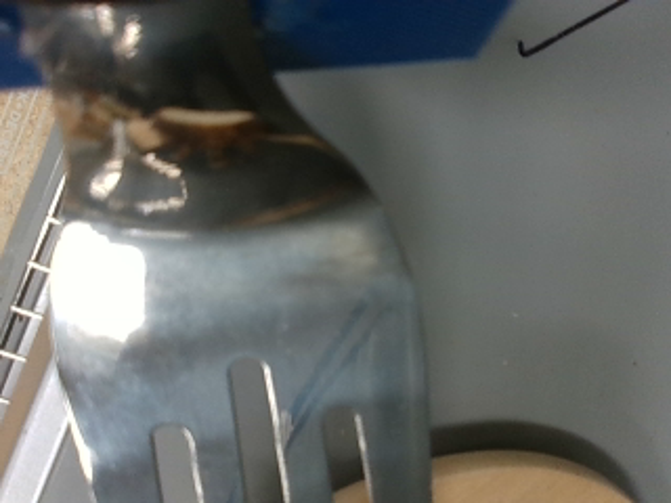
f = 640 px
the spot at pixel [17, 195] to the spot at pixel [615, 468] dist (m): 0.326
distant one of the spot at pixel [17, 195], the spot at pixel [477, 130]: spot at pixel [17, 195]
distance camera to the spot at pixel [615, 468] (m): 0.170
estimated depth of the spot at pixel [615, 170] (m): 0.154
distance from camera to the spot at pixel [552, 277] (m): 0.156
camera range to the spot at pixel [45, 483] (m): 0.141
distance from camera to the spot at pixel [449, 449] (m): 0.159
